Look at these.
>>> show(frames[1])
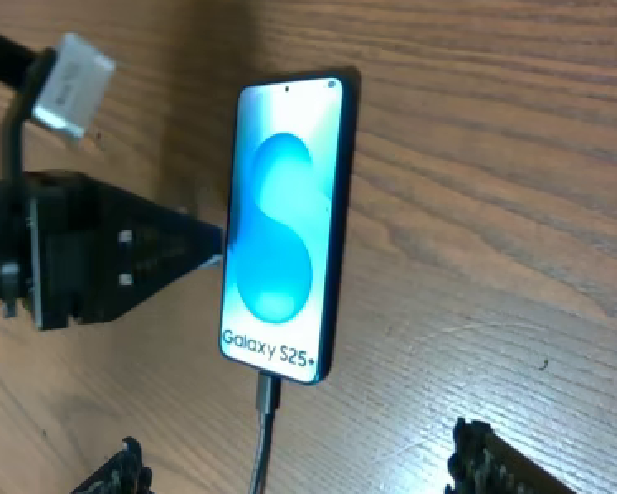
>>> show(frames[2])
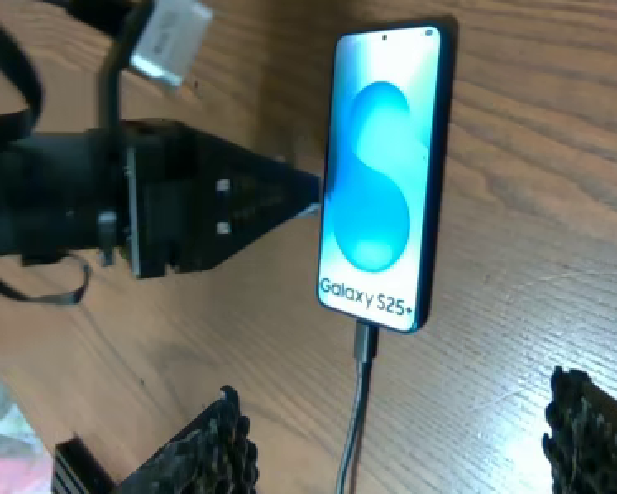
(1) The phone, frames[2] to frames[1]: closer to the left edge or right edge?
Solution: left edge
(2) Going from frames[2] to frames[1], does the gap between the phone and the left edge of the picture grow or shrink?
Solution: shrink
